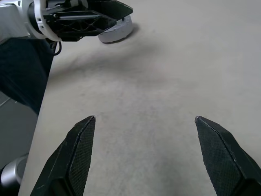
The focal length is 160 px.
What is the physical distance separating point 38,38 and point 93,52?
0.113 metres

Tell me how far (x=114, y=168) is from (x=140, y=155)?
0.102 ft

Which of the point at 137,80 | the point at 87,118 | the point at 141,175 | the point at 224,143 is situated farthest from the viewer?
the point at 137,80

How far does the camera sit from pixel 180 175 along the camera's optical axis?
142mm

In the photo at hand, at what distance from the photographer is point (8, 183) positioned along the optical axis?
0.910 feet

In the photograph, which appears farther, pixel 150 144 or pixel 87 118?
pixel 150 144

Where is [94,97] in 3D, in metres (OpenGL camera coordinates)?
(-0.052, 0.000, -0.247)

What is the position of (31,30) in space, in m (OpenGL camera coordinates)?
(-0.144, 0.100, -0.238)

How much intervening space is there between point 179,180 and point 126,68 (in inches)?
7.52

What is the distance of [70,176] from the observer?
63mm

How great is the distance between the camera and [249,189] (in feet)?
0.200

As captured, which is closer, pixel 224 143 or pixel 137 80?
pixel 224 143

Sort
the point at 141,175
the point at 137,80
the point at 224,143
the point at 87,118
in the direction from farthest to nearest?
the point at 137,80 → the point at 141,175 → the point at 87,118 → the point at 224,143

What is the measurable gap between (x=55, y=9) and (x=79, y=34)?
0.137 feet

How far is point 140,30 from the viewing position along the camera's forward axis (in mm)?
356

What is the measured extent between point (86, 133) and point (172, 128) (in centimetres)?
11.7

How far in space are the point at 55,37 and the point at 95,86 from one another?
0.297 ft

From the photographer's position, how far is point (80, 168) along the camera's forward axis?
0.238ft

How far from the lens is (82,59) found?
33.1cm

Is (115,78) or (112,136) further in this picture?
(115,78)

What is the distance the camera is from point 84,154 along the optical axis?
0.260 feet

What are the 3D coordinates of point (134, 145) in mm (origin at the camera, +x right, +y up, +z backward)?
(7, -52, -177)

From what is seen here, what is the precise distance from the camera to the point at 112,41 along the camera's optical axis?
0.346m
